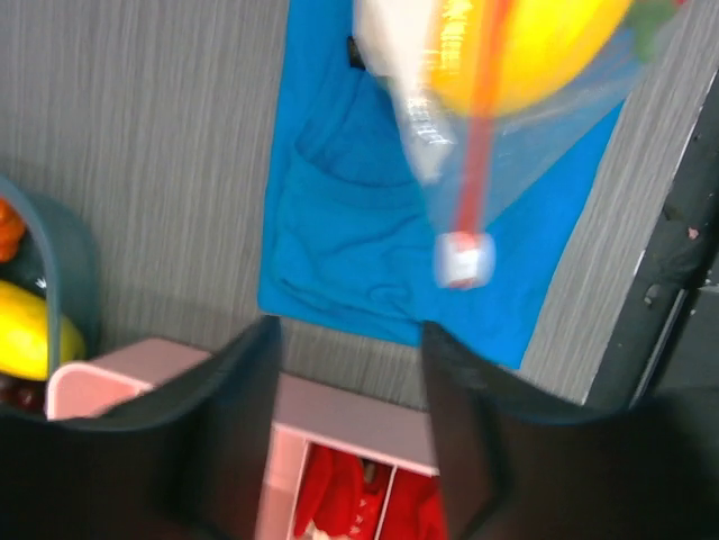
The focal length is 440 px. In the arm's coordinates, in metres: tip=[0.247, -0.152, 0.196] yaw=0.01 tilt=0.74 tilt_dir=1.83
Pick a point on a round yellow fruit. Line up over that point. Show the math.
Round yellow fruit: pixel (24, 312)
Where the gripper would land: (403, 261)
Error right in the picture ~ -0.279 m
Error up in the picture ~ -0.041 m
Picture right, in the arm's axes = (cos(yaw), sin(yaw)) = (cos(0.01), sin(0.01)) = (1.000, 0.010)
Picture up, in the arm's axes = (-sin(yaw), cos(yaw)) = (-0.010, 1.000)
Move = error right * picture right + error up * picture up = -0.279 * (1.000, 0.010) + (-0.041) * (-0.010, 1.000) = (-0.279, -0.044) m
Goal = tip + move = (0.247, -0.152) + (-0.279, -0.044) = (-0.032, -0.196) m
Distance to move = sqrt((-0.279)**2 + (-0.044)**2) = 0.282 m
Lined up before the move (within 0.02 m)? 0.282 >= 0.02, so no
